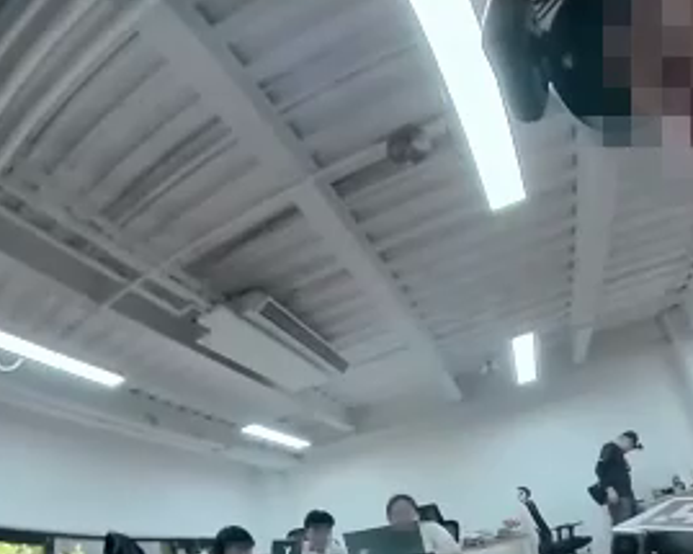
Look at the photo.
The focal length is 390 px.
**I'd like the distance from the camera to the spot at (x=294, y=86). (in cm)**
I'd say 202 cm.

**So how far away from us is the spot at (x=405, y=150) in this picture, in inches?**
Looks like 70 in.

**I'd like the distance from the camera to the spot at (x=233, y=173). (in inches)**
91 in from the camera.

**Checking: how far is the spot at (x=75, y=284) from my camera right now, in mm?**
Roughly 2391 mm from the viewpoint.

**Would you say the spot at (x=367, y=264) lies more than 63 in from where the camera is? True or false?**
True

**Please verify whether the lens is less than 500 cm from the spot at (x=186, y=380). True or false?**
True

